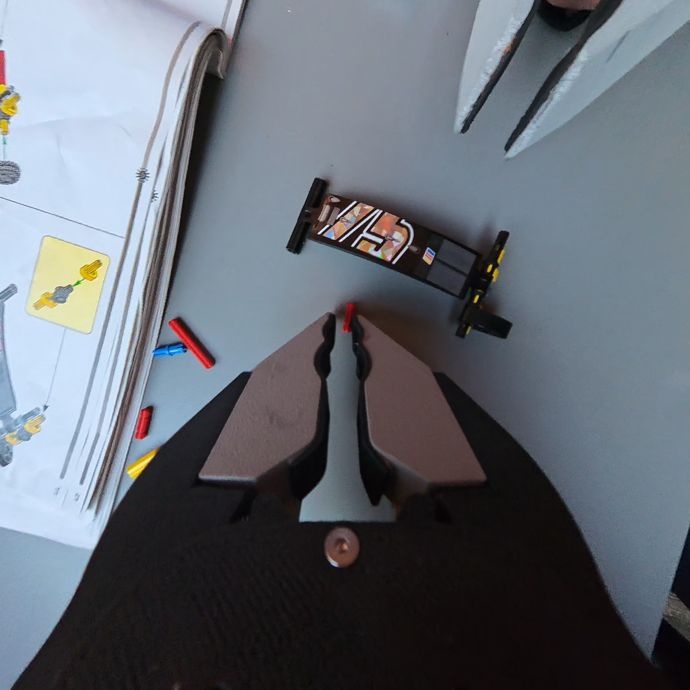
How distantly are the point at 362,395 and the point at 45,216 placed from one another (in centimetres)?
16.9

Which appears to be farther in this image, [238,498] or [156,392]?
[156,392]

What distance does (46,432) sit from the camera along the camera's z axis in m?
0.143

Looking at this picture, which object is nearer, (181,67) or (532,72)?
(181,67)

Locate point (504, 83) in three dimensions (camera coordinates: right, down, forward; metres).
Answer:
(0.089, -0.145, 0.160)

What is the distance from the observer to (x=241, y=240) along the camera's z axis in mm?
154

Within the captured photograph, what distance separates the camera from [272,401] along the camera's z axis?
8.4 cm

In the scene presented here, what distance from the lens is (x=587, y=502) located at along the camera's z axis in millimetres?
165

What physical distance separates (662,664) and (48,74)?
0.494m

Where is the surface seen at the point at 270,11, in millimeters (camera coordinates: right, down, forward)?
(-39, -176, 153)

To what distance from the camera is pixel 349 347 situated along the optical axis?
6.19 inches

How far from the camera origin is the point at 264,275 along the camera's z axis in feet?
0.507

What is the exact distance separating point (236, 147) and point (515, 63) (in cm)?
16.1

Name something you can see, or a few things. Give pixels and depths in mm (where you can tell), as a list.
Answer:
- grey table (373, 111): 157 mm
- small red pin (348, 317)

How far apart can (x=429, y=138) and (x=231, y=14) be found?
4.67 inches

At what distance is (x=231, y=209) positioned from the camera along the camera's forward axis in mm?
153

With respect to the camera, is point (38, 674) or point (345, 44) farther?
point (345, 44)

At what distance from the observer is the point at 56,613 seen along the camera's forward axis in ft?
0.486
